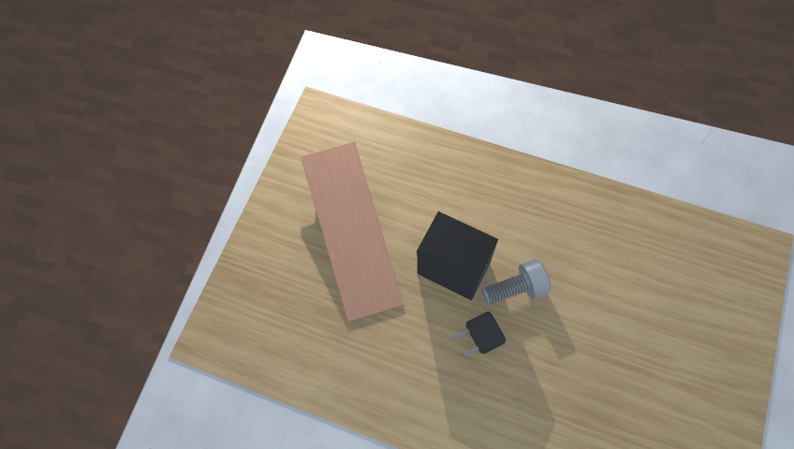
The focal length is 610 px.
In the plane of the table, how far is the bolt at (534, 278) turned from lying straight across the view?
Roughly 20 degrees
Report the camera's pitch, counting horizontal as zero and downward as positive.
Roughly 68 degrees
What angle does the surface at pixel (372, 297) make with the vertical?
Roughly 76 degrees
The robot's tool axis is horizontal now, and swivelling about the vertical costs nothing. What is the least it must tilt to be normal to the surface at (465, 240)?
Roughly 90 degrees
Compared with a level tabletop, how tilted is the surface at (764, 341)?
Roughly 0 degrees
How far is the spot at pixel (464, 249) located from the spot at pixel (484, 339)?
Roughly 4 inches
